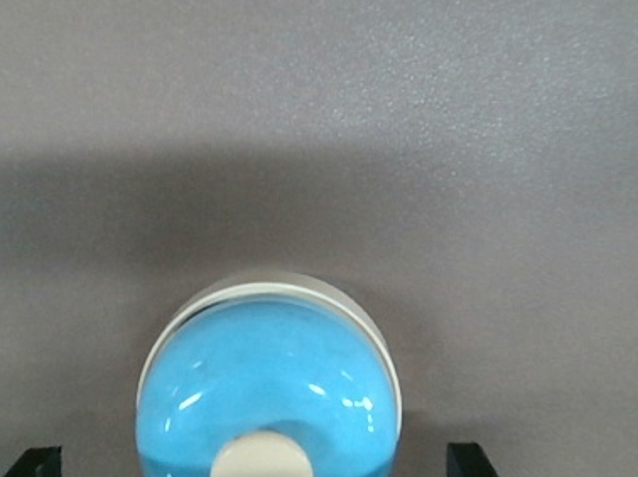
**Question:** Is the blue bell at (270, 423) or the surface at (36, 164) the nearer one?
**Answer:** blue bell at (270, 423)

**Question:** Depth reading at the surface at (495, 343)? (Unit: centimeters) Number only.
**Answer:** 17

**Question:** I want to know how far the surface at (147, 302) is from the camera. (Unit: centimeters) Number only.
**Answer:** 16

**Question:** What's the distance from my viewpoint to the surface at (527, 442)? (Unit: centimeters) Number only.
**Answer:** 17

